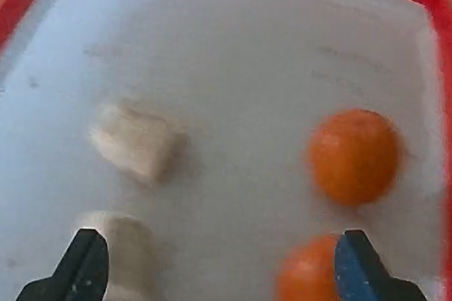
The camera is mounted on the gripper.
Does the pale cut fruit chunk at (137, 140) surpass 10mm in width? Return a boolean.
true
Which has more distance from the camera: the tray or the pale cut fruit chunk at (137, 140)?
the tray
